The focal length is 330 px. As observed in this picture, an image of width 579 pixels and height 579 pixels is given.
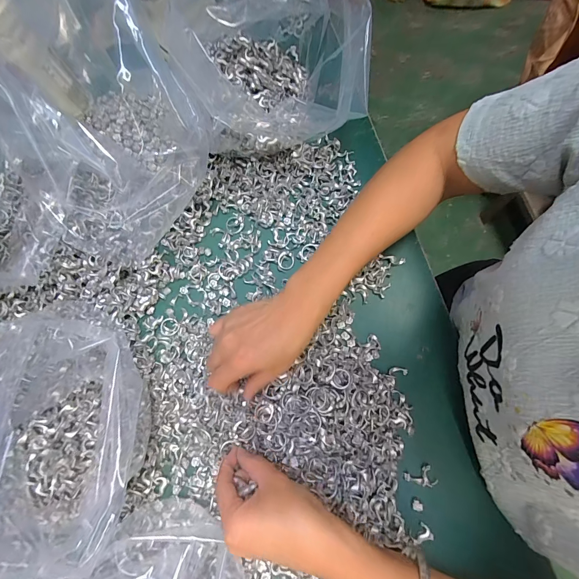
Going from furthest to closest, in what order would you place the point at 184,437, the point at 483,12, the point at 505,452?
the point at 483,12 > the point at 184,437 > the point at 505,452

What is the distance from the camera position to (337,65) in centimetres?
41.6

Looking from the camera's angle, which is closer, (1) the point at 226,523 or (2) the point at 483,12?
(1) the point at 226,523

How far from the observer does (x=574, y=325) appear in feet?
0.635

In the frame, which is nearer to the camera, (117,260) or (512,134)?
(512,134)

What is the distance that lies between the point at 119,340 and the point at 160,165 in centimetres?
21.7

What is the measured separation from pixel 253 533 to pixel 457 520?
205 millimetres

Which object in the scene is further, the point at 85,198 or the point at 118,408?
the point at 85,198

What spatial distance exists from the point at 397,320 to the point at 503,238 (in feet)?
3.207

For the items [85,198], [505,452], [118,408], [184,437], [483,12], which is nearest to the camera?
[505,452]

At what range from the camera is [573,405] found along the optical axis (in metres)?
0.186

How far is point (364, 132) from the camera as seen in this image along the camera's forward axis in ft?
1.425

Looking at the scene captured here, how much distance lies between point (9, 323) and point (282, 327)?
1.124 feet

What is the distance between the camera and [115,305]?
37.8cm

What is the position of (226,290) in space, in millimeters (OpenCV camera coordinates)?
(-75, 2, 391)

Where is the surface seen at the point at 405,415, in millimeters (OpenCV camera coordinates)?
(121, 131, 340)

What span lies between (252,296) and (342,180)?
0.186 meters

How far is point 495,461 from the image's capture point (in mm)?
264

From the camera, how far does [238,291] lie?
15.37 inches

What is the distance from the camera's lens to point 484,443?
27.1cm

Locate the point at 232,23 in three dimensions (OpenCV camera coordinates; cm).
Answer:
(-6.4, -30.1, 36.8)

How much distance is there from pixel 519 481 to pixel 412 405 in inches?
4.43

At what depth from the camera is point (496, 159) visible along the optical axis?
26.4cm
